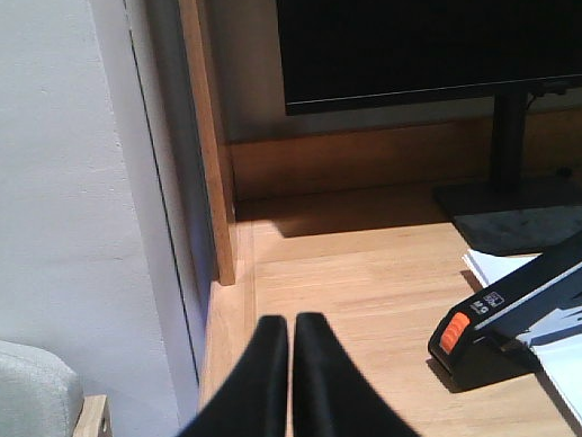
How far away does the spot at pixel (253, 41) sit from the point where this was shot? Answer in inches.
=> About 26.9 inches.
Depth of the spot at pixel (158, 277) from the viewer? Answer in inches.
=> About 22.0 inches.
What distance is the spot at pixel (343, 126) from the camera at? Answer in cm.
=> About 71.9 centimetres.
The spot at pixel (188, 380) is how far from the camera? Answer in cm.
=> About 64.1 centimetres.
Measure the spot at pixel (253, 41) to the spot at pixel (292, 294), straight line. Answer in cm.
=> About 33.3 centimetres.
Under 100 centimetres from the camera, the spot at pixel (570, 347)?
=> Yes.
